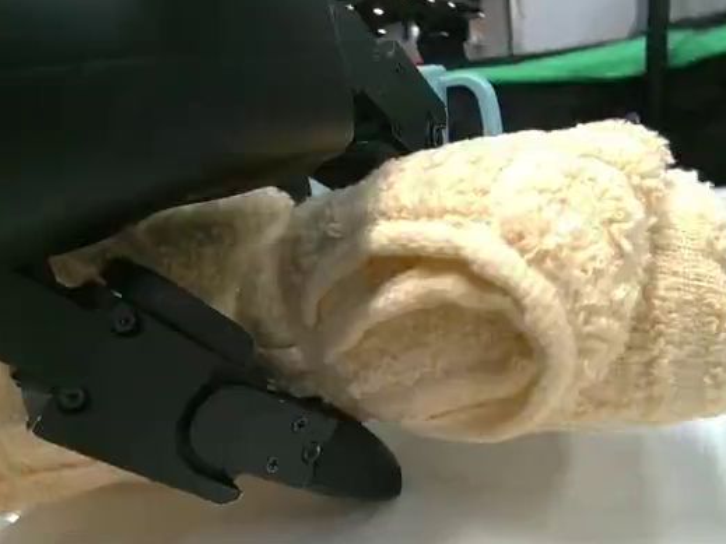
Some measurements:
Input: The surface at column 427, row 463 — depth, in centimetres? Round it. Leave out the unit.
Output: 14
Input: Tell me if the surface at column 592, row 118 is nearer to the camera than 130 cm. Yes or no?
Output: Yes
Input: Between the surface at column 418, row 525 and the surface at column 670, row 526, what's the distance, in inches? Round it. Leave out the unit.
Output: 2
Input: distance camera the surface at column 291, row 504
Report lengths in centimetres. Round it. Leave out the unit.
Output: 13
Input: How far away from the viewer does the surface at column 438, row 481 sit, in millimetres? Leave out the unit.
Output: 128
